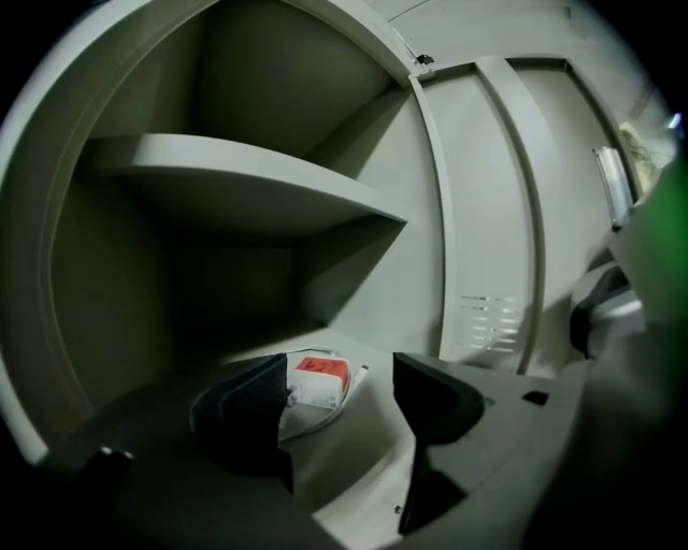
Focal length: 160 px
In this picture, how far from the camera is the red tag @ <321, 366>? Use inches. Answer: Roughly 6.4 inches from the viewpoint.
The red tag @ <321, 366> from the shelf @ <235, 184>, distance? Use inches. Answer: It comes to 7.1 inches.
Guess how far the shelf @ <235, 184> is from the lens. Use inches. Answer: 3.3 inches or so.
Which is further off, pixel <396, 234> or pixel <233, 250>? Answer: Pixel <233, 250> is further away.
What's the depth to pixel <355, 229>? Use inches. Answer: About 10.7 inches from the camera.
